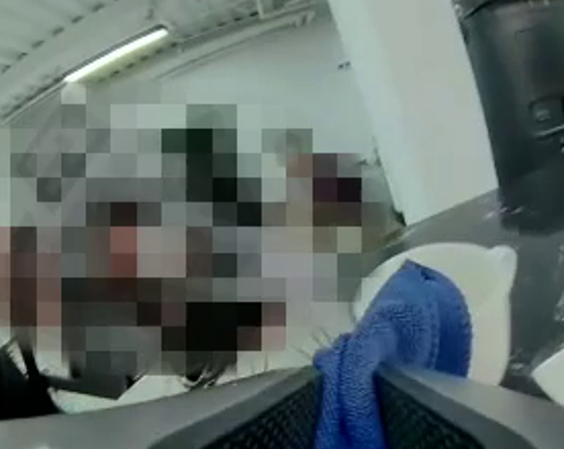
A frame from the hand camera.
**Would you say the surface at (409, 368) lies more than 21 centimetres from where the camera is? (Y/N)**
N

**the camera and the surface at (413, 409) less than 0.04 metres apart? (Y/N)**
N

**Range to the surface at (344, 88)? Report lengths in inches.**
149.2 inches

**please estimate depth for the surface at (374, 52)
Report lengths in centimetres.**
68.0 centimetres

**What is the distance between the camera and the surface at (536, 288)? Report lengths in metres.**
0.192 metres

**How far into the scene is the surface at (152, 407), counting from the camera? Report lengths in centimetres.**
7.6 centimetres

